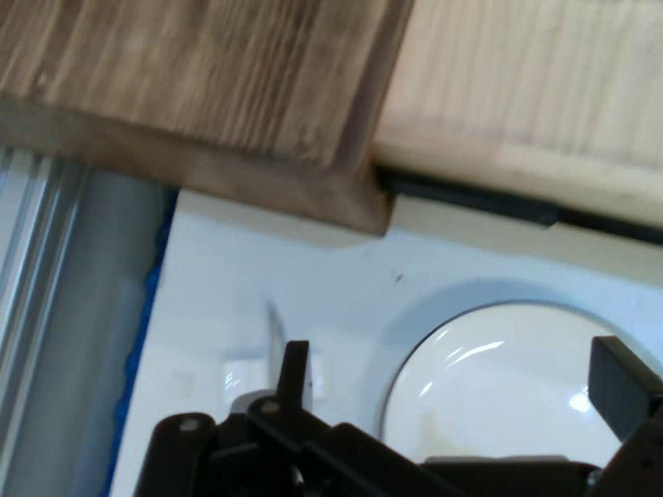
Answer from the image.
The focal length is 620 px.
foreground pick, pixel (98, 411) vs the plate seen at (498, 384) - the plate seen at (498, 384)
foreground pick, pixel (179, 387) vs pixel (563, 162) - pixel (563, 162)
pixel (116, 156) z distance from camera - 46.2cm
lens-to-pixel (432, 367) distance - 42.6cm
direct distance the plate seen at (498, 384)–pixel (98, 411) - 48.6cm
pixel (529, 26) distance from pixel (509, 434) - 28.6cm
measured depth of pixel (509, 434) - 41.0cm
